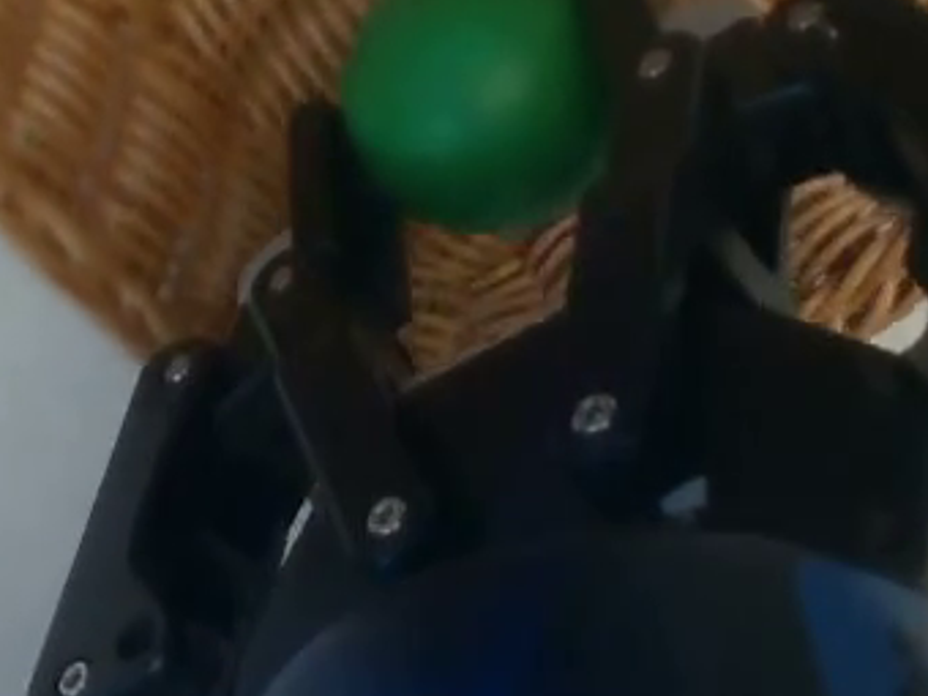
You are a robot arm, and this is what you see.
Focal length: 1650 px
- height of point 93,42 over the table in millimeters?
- It's 27mm up.
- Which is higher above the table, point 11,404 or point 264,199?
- Point 264,199 is higher.
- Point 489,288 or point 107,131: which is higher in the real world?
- Point 107,131 is higher.
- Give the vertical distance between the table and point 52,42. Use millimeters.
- Its height is 33mm.
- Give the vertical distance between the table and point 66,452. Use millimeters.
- Its height is 0mm.
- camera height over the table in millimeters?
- The camera is at 312mm.
